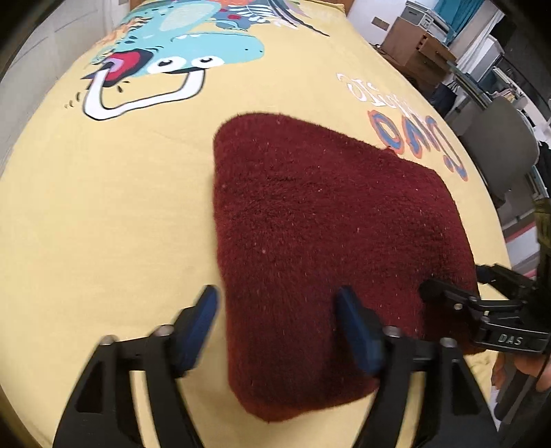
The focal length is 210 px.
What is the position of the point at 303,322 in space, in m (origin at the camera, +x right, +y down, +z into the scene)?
(0.014, 0.050, 0.111)

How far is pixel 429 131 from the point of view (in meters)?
0.393

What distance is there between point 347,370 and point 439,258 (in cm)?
11.4

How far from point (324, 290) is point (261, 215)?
58 millimetres

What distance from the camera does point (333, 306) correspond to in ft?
0.385

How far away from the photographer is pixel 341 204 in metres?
0.138

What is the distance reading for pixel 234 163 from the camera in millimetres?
138

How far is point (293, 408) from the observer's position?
0.332ft

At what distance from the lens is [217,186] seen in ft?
0.460

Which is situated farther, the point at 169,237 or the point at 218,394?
the point at 169,237

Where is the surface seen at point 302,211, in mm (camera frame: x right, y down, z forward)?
(15, -13, 131)

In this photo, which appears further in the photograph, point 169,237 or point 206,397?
point 169,237

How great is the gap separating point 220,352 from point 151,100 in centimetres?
34.1

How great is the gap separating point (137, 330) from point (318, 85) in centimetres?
44.8

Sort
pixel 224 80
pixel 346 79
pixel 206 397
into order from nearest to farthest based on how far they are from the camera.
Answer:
pixel 206 397 → pixel 224 80 → pixel 346 79

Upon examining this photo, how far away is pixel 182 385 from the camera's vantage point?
131mm

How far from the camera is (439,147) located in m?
0.361

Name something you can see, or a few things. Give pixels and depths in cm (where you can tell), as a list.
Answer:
- grey chair [499, 138]
- turquoise cartoon dinosaur [193, 52]
- dark red fleece garment [327, 221]: 13.2 cm
- yellow printed cloth [103, 207]: 17.0 cm
